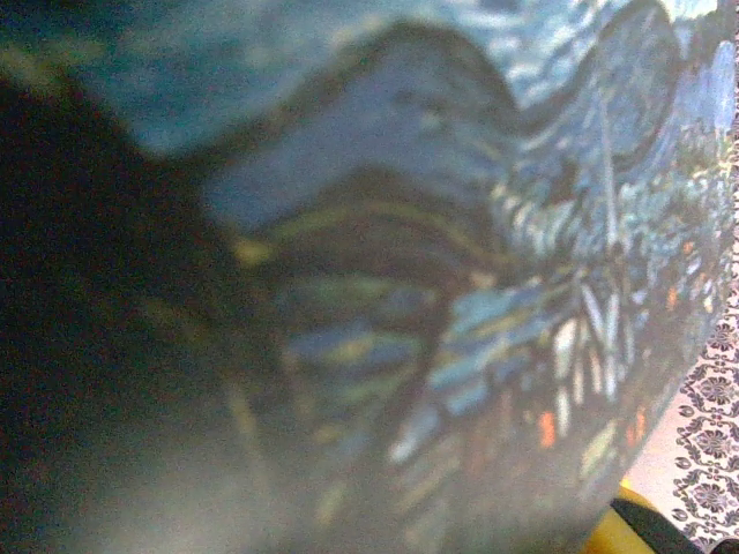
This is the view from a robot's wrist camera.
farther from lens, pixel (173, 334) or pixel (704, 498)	pixel (704, 498)
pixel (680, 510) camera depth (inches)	20
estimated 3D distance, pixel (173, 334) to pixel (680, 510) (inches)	26
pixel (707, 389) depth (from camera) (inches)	20
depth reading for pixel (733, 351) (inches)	20
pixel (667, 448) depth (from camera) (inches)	21
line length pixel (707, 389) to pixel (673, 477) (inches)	4
